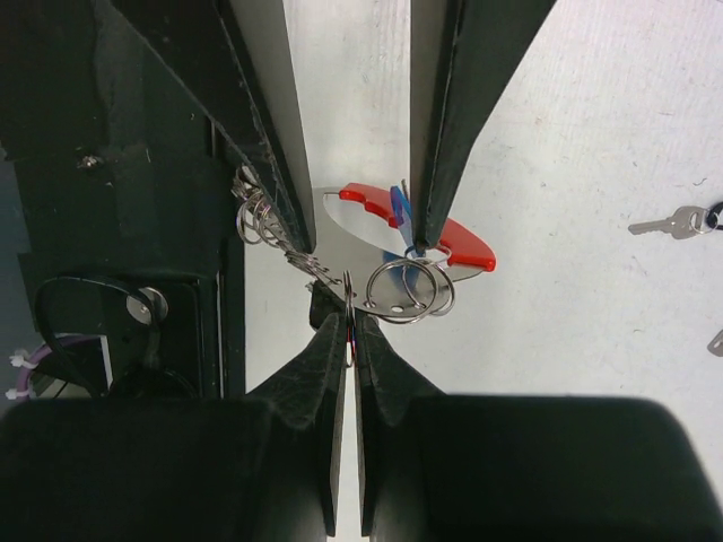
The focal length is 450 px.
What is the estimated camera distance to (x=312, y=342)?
0.376ft

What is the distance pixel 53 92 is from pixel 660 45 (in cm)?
38.5

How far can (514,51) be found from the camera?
0.075m

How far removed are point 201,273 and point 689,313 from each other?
383 millimetres

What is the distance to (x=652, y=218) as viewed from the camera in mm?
322

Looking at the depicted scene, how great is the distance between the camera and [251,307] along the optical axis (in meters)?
0.339

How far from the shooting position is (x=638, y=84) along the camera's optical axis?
0.287 meters

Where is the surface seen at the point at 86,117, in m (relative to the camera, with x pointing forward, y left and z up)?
(0.284, 0.176, 0.098)

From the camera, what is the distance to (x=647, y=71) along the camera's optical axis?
285 mm

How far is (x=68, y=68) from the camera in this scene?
0.272 metres

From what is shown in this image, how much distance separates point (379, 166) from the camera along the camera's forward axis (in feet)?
0.991

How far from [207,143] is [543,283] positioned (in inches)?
10.39

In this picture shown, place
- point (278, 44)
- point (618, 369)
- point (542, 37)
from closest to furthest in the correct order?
1. point (278, 44)
2. point (542, 37)
3. point (618, 369)

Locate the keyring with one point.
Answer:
(433, 308)

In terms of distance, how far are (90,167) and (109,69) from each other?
65 mm

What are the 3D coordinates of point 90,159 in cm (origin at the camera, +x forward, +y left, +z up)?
(29.3, 17.9, 7.3)

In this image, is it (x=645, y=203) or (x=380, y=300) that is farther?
(x=645, y=203)

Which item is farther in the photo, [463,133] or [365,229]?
[365,229]
